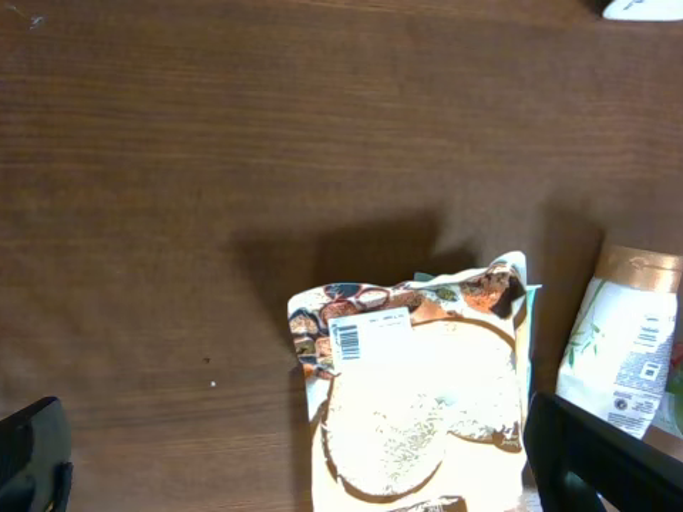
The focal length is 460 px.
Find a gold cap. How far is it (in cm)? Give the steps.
Position in the image: (648, 270)
Opposite edges: (636, 287), (642, 251)
Apparent size = sqrt((642 - 636)**2 + (287 - 251)**2) = 36 px
Real size ~ 2.5 cm
Distance from the camera = focal length * real size / apparent size = 460 * 2.5 / 36 = 31.9 cm
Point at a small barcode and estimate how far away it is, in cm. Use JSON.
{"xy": [347, 333], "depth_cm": 27.9}
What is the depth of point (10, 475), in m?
0.077
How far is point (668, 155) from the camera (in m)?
0.357
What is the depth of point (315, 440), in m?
0.306
